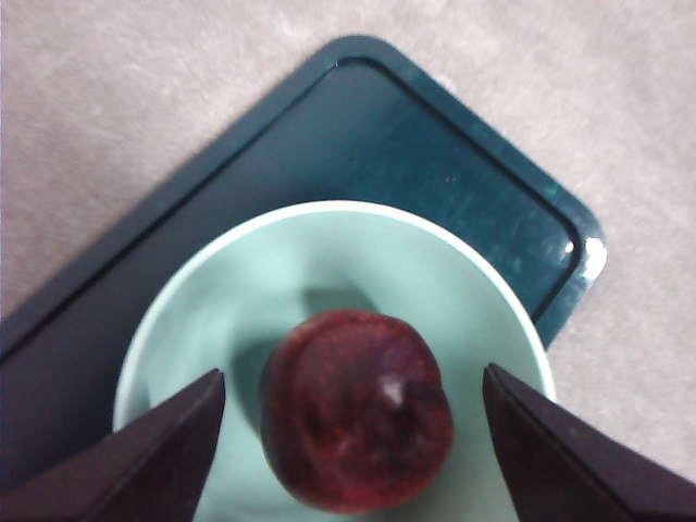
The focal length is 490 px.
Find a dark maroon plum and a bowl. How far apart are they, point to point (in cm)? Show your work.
Dark maroon plum: pixel (359, 432), depth ≈ 13.0 cm
Bowl: pixel (302, 260), depth ≈ 17.4 cm
Offset in the image plane ≈ 5.0 cm
Depth offset = 17.4 - 13.0 = 4.4 cm
Distance = √(offset in the image plane² + depth offset²) = √(5.0² + 4.4²) = 6.7 cm
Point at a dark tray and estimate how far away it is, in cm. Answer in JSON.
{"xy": [359, 125], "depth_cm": 22.7}
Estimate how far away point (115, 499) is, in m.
0.077
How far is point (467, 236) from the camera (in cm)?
22.0
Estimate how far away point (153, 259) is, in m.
0.195
